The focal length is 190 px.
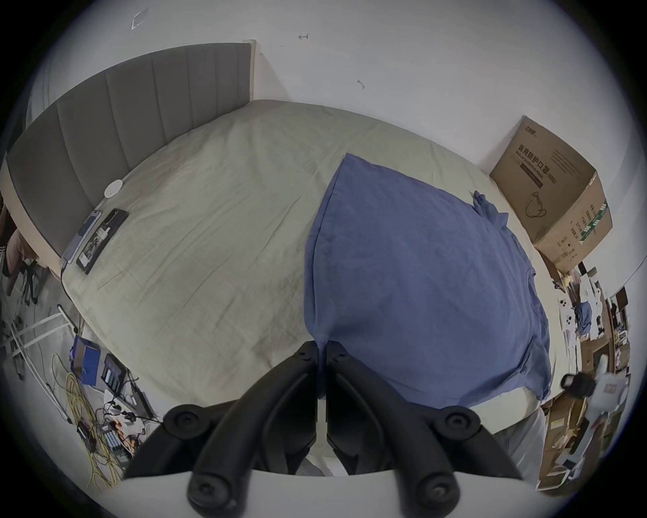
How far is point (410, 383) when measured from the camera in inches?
7.04

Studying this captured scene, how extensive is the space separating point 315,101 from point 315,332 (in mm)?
1108

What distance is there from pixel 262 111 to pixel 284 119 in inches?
6.31

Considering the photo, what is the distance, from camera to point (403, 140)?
0.655 meters

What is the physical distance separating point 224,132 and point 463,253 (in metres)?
0.734

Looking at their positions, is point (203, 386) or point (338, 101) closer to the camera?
point (203, 386)

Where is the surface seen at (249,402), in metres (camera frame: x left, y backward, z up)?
(0.026, -0.053, -0.051)

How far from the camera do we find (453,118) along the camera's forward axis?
683 millimetres

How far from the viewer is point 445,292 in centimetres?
26.1

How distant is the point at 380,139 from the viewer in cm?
59.3

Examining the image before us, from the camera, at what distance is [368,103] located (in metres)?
0.768

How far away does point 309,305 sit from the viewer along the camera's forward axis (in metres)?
0.224

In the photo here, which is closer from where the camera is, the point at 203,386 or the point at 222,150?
the point at 203,386

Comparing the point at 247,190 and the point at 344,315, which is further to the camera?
the point at 247,190

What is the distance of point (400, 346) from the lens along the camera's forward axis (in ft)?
0.665

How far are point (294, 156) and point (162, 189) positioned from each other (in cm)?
31.4

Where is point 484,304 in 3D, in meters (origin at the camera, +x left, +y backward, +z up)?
(-0.290, -0.261, -0.082)

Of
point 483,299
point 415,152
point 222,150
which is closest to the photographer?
point 483,299

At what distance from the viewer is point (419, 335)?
0.214 metres

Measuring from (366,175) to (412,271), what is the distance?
0.826 ft

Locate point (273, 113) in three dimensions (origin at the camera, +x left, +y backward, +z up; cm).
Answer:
(20.2, -62.3, 59.2)

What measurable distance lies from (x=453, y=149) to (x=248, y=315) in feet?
4.067

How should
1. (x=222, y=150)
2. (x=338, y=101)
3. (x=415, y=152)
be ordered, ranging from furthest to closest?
(x=338, y=101) → (x=415, y=152) → (x=222, y=150)
